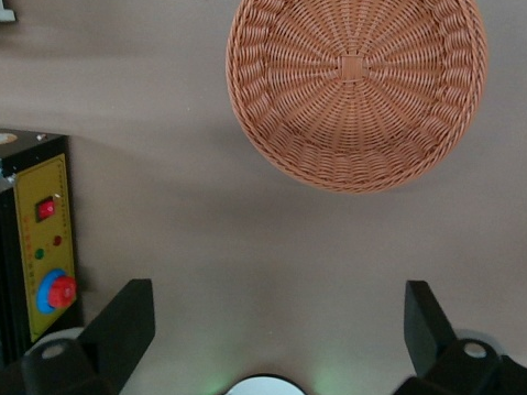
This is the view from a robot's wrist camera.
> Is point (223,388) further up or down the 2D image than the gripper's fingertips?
down
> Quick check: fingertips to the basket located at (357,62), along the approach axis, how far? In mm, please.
374 mm
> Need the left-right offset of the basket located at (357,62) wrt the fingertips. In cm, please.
7 cm right
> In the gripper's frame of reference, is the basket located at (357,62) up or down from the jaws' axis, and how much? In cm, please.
10 cm up
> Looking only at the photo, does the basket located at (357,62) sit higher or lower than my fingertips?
higher
